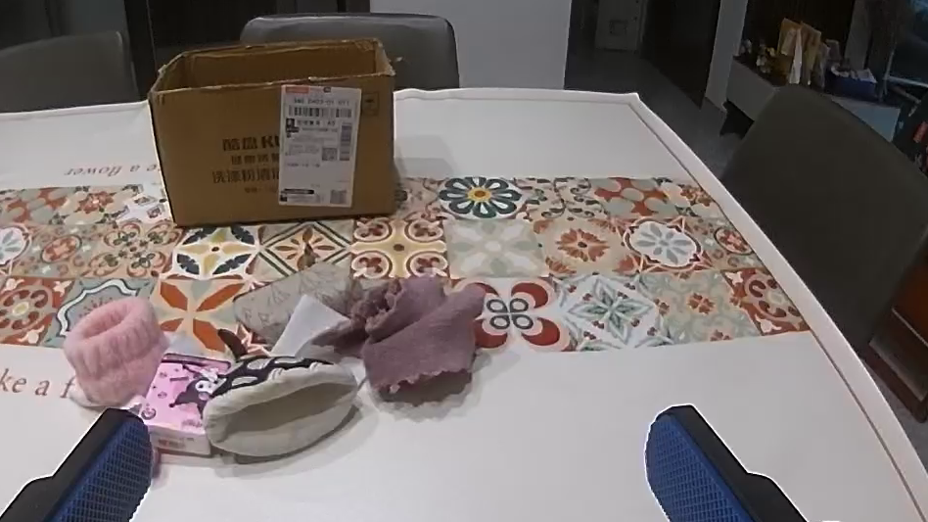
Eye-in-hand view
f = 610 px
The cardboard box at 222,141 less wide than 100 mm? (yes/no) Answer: No
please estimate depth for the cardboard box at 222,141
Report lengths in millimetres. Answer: 550 mm
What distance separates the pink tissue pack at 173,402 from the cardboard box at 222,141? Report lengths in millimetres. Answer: 266 mm
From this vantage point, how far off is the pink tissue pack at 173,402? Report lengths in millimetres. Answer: 375 mm
